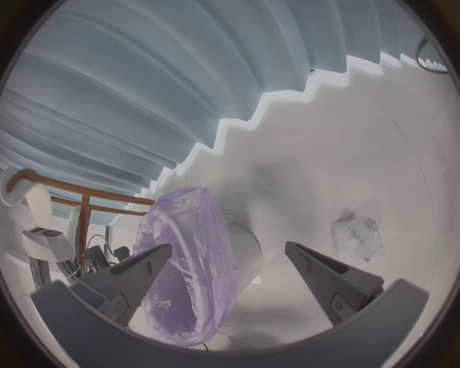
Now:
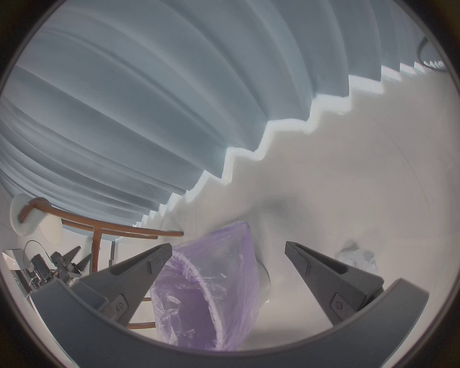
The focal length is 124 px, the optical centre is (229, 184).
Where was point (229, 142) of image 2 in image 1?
[223, 112]
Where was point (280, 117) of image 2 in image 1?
[275, 88]
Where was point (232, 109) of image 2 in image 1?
[226, 74]
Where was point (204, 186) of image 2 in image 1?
[196, 158]
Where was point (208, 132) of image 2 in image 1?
[201, 101]
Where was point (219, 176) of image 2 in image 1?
[211, 147]
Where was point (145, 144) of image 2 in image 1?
[135, 112]
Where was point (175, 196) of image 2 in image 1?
[167, 170]
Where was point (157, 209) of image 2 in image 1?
[148, 186]
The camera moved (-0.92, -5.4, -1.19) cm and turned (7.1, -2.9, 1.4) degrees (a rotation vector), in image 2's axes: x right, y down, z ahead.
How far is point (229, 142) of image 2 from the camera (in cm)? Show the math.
Same point in image 1: (223, 112)
Lens distortion: too large to triangulate
Depth by eye ~ 48.4 cm
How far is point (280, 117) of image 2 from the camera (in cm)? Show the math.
Same point in image 1: (275, 88)
Lens distortion: too large to triangulate
Depth by eye ~ 39.7 cm
